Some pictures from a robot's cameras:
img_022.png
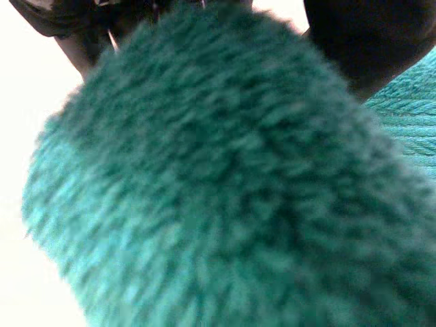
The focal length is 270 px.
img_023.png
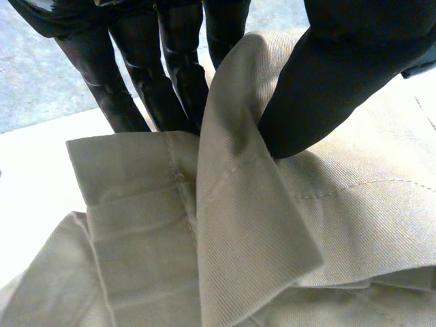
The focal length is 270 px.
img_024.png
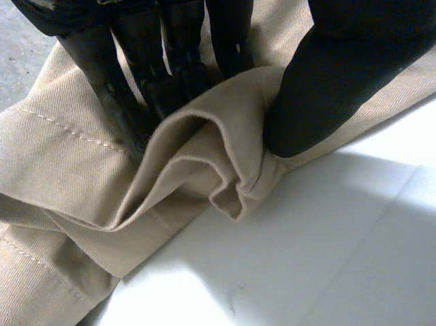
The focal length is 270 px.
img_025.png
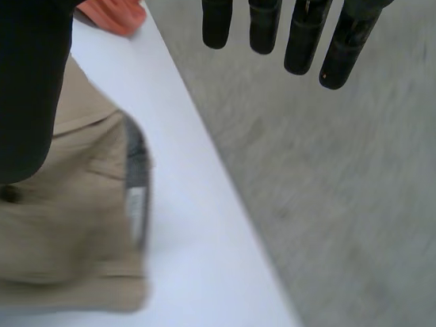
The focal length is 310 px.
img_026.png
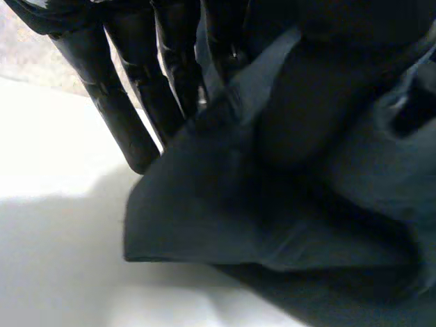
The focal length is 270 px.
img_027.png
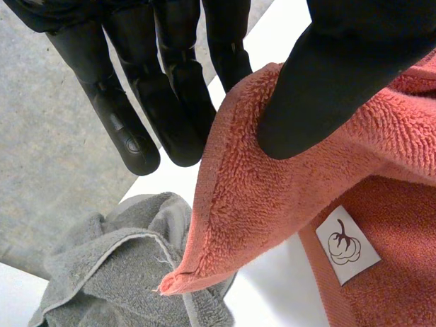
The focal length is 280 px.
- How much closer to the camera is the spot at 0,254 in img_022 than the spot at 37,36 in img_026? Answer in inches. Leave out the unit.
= 4.1
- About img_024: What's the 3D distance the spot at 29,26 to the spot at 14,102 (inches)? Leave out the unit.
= 5.3
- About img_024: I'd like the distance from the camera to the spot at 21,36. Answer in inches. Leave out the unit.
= 18.0
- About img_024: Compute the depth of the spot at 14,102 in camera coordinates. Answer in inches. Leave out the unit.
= 18.4
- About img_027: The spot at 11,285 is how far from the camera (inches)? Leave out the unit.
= 21.6
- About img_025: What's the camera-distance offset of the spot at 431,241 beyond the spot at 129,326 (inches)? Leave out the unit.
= 8.8
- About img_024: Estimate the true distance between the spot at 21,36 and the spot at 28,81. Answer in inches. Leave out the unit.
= 3.0
